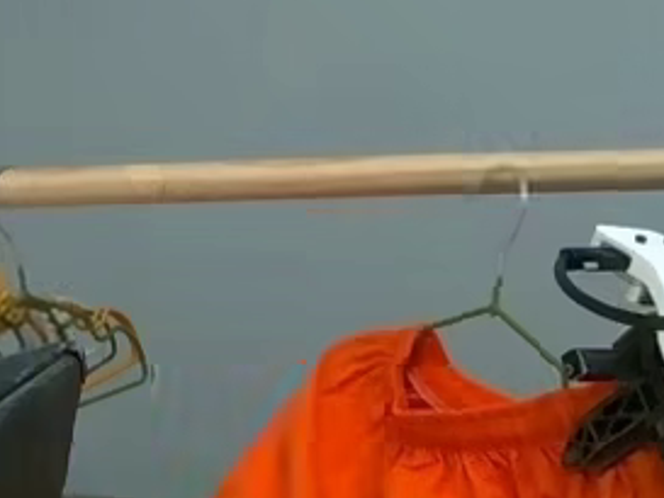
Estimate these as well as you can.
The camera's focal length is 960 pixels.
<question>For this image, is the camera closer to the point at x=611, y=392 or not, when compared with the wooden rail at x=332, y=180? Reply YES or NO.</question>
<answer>YES</answer>
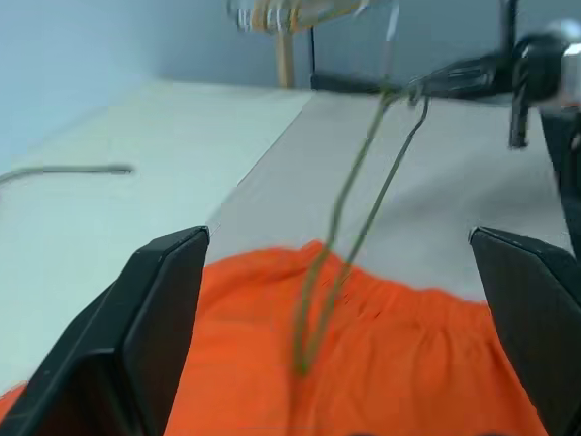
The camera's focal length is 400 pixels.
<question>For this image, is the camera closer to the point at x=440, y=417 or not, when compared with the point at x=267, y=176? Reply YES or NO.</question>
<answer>YES</answer>
